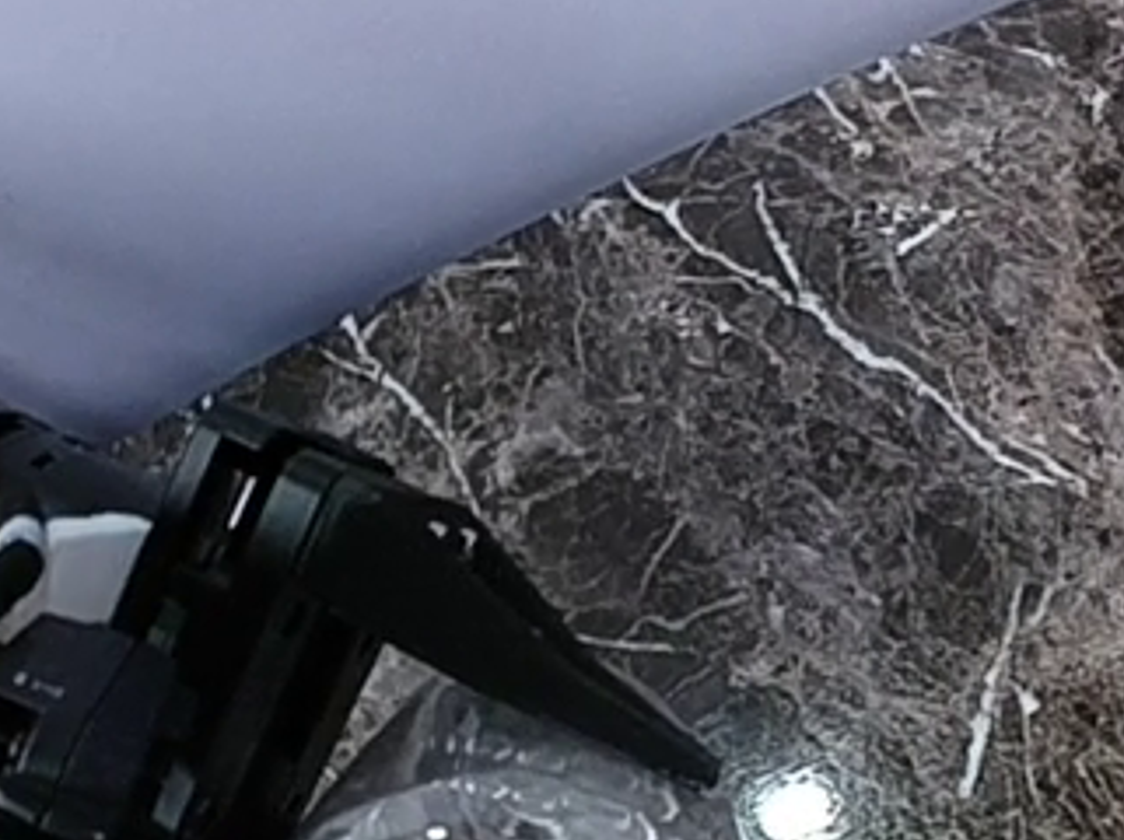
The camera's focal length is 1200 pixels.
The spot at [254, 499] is 24.8 cm above the table.
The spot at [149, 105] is 13.5 cm above the table.
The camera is 38.2 cm above the table.
